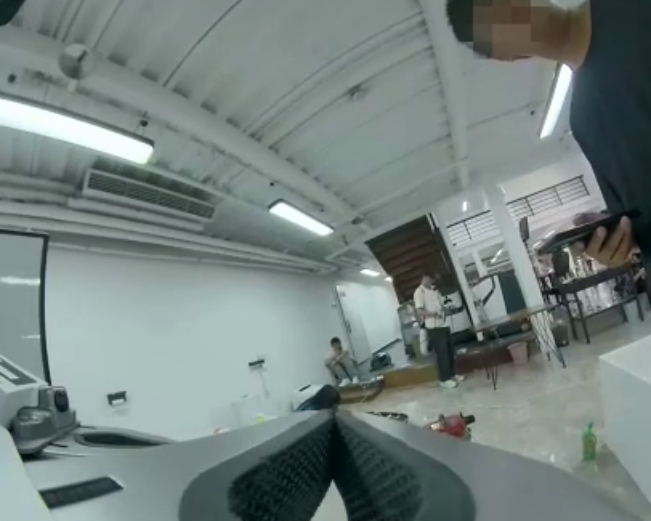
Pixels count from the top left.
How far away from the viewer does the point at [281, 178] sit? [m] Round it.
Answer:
Roughly 2.49 m
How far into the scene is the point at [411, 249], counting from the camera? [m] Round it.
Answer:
Roughly 4.91 m
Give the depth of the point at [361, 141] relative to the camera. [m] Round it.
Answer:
Roughly 2.49 m
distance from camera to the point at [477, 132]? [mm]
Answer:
Roughly 2604 mm
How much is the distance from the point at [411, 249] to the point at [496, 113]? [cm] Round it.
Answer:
Roughly 303 cm
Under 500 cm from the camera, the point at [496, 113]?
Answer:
Yes
